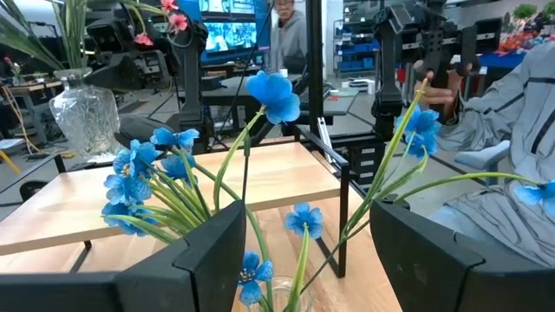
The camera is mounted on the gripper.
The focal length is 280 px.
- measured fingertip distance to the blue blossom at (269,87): 8.9cm
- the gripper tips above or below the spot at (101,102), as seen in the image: below
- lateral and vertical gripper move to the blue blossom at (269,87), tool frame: 1.7cm to the left, then 3.8cm up
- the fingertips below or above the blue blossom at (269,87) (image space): below
